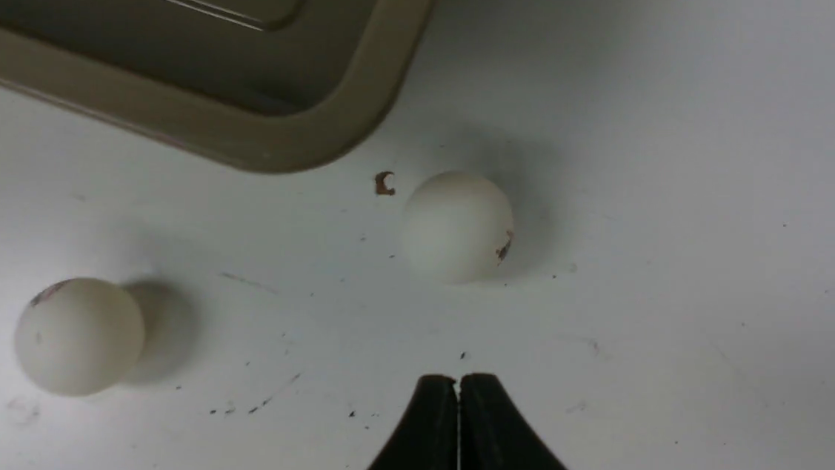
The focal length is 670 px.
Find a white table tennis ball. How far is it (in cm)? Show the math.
Pixel: (81, 330)
Edges: (58, 283), (101, 390)
Span in the image = √((101 − 58)² + (390 − 283)²) = 115 px
Actual span ≈ 3.9 cm
Distance from the camera = focal length × actual span ÷ span in the image = 670 × 3.9 ÷ 115 = 22.7 cm
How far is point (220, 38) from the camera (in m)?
0.269
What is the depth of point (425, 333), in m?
0.254
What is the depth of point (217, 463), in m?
0.248
